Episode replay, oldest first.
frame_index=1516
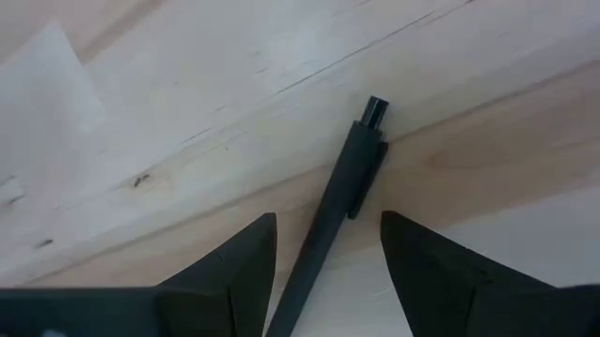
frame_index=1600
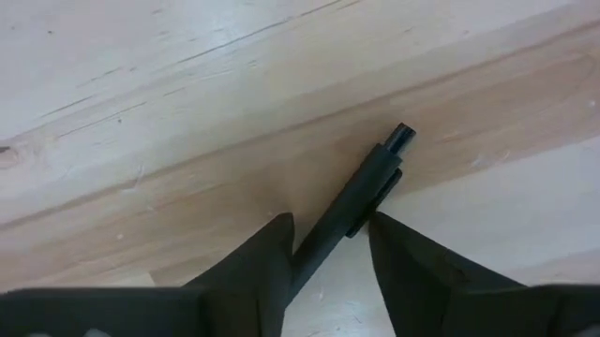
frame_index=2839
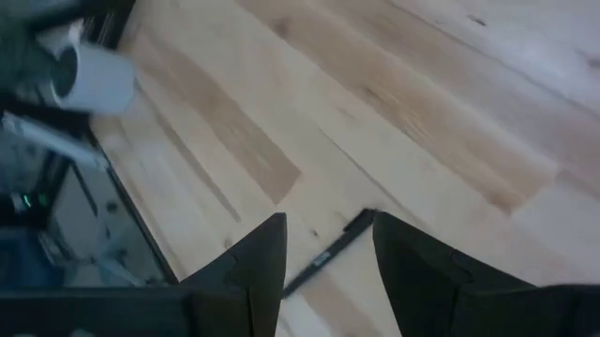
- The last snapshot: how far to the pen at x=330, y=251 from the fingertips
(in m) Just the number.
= 0.176
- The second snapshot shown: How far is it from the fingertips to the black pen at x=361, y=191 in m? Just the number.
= 0.018
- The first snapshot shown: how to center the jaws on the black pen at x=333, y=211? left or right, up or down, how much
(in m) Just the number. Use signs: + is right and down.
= +0.000, -0.005
